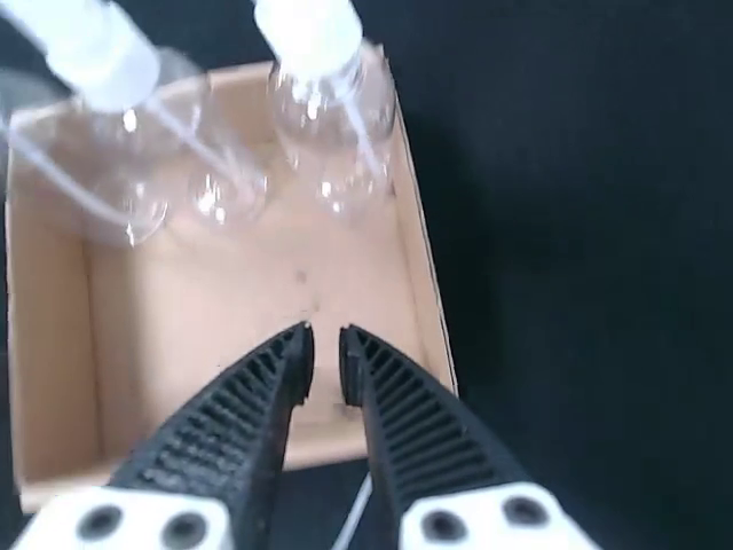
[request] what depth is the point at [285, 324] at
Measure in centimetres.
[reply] I'd say 23.6 cm.
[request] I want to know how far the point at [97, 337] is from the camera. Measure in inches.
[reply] I'd say 9.5 in.
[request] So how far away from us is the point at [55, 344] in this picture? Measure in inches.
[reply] The depth is 8.5 in.
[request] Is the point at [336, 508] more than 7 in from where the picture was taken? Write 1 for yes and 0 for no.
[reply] 1
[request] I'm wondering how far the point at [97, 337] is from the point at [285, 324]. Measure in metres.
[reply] Around 0.088 m.
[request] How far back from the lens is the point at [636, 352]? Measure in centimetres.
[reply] I'd estimate 23.8 cm.
